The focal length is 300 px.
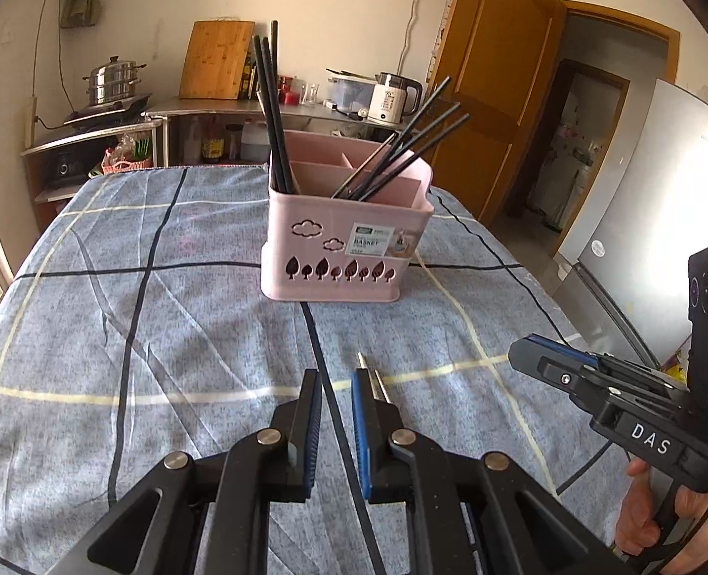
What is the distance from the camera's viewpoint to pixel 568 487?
18.4 cm

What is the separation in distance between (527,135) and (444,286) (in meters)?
1.75

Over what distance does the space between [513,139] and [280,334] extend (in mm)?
1866

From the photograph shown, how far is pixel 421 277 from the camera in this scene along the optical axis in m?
0.37

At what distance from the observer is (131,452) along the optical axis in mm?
142

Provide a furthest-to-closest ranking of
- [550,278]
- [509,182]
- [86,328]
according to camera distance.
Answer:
[550,278] → [509,182] → [86,328]

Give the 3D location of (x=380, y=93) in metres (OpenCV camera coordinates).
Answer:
(0.123, -0.830, 1.105)

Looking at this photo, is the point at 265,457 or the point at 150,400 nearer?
the point at 265,457

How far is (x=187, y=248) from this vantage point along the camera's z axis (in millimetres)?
308

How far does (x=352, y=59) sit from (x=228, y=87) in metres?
0.66

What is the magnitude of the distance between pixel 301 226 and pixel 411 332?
14.7 centimetres

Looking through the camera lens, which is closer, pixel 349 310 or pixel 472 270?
pixel 349 310

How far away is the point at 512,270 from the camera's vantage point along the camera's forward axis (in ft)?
1.48

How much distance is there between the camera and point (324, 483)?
170mm

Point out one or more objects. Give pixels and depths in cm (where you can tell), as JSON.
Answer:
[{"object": "cutting board", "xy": [217, 58], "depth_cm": 104.0}, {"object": "steamer pot", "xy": [113, 77]}, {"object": "pink utensil basket", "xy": [346, 245], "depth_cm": 27.1}, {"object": "kettle", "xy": [393, 97], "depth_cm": 109.9}, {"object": "wooden door", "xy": [486, 102], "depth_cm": 129.4}, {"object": "blue checked cloth", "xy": [145, 325], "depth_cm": 22.2}]

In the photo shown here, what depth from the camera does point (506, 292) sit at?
0.40m

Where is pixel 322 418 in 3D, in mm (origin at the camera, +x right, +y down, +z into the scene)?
(-23, 96, 208)

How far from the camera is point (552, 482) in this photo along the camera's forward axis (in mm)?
189
